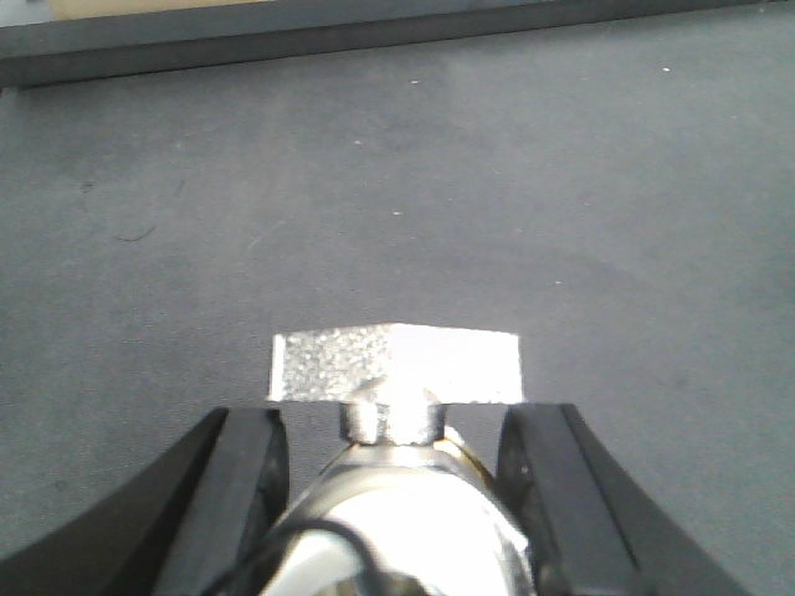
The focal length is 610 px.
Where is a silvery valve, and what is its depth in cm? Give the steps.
Pixel: (393, 375)
Opposite edges: (271, 384), (521, 384)
Apparent span = 521 − 271 = 250 px
Real span ≈ 5.0 cm
Depth = focal length × real span / apparent span = 610 × 5.0 / 250 = 12.2 cm
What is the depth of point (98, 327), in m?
0.55
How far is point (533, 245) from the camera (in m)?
0.61
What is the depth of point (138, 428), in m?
0.49
